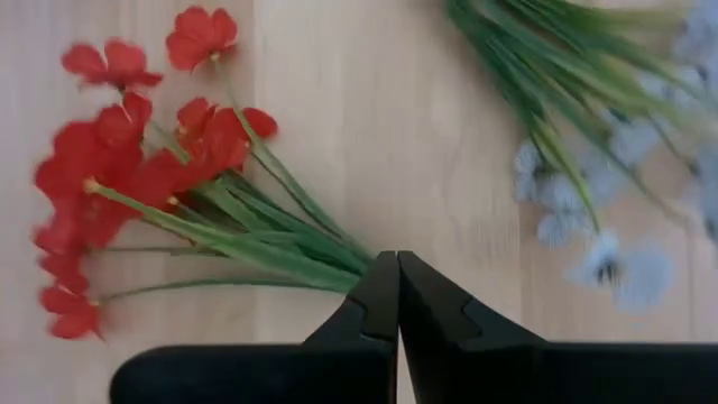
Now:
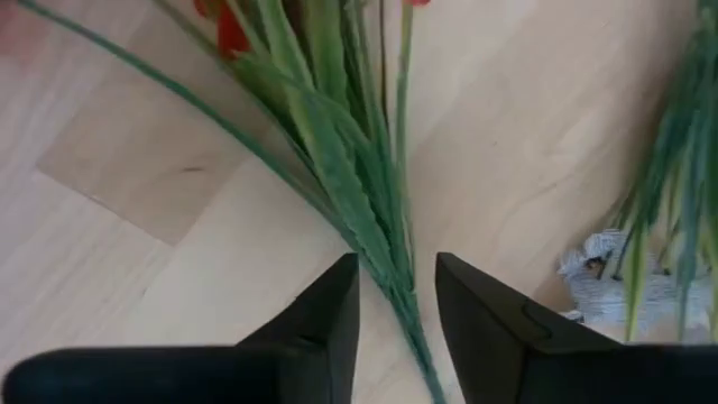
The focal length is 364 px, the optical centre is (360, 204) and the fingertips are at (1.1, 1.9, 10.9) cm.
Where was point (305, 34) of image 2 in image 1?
[223, 210]
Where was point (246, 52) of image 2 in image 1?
[196, 242]
